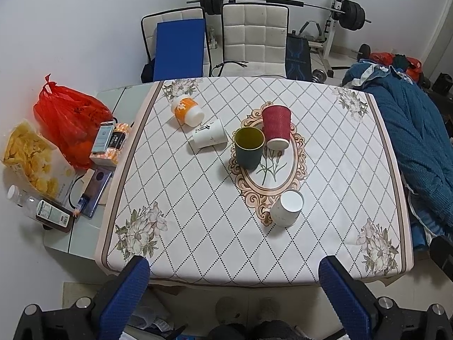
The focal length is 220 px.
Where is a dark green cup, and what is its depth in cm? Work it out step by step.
Location: (249, 148)
Opposite edges: (235, 149), (262, 149)
Span in the image = 262 - 235 = 27 px
Real span: about 6.3 cm
Distance = focal length * real span / span in the image = 220 * 6.3 / 27 = 51.3 cm
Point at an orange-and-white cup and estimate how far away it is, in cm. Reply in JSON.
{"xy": [186, 111], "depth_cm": 57.5}
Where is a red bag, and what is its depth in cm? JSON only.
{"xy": [68, 118], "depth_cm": 48.6}
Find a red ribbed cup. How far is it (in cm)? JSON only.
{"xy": [277, 127], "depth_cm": 54.1}
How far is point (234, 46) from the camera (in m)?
1.112
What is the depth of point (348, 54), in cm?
192.9
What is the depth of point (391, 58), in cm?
151.3
